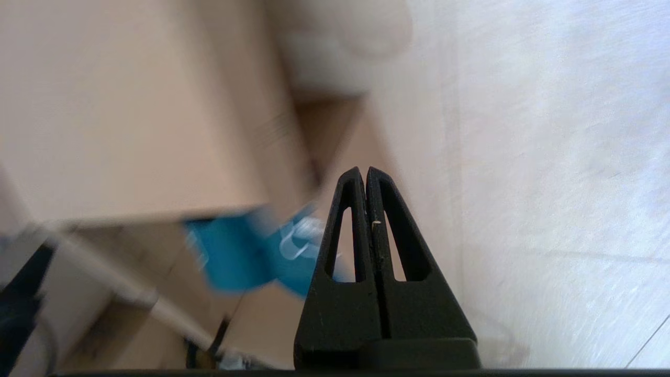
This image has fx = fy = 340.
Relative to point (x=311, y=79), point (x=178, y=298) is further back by 78 mm.
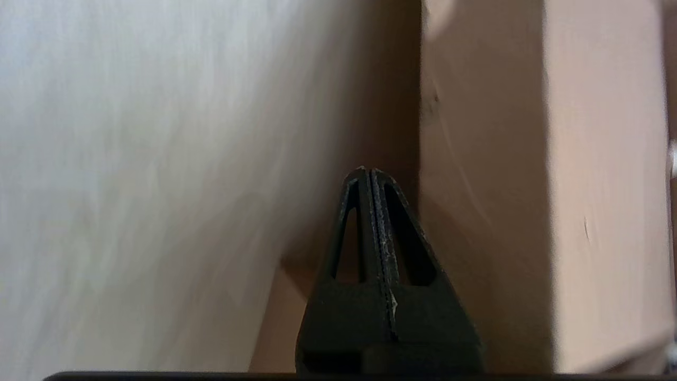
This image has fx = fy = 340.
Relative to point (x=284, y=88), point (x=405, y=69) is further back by 44 mm.
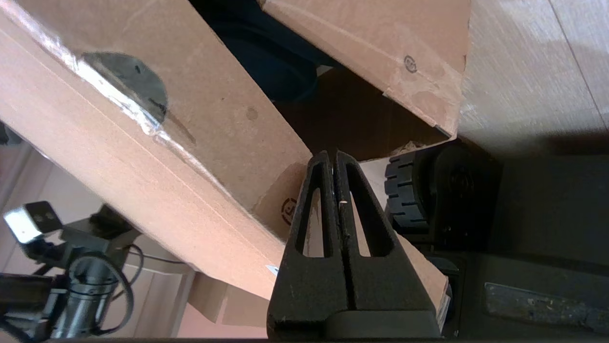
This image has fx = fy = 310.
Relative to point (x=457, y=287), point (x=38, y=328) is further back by 44 mm.
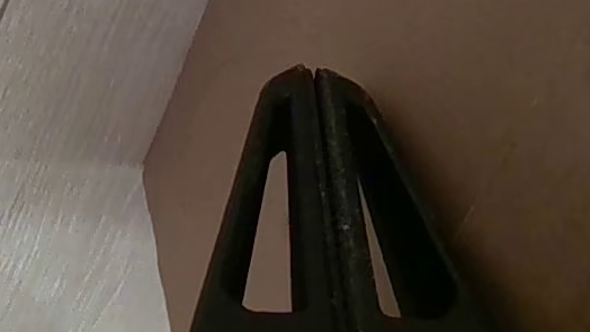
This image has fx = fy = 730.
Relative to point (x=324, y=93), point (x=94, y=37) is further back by 79 mm.
